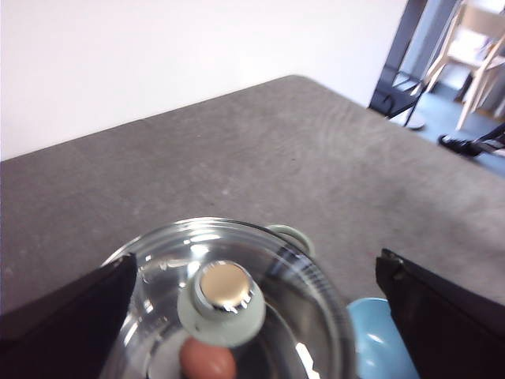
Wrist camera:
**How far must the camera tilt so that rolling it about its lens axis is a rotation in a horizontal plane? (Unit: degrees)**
49

